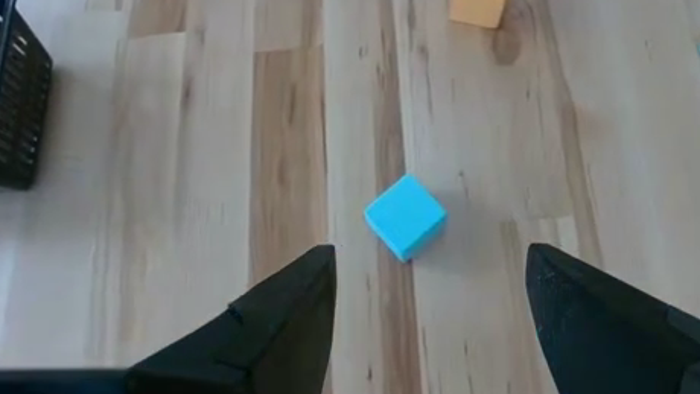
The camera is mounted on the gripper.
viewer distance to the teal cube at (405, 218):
24 cm.
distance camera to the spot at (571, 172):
26 cm.
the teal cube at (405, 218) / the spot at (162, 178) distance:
15 cm.
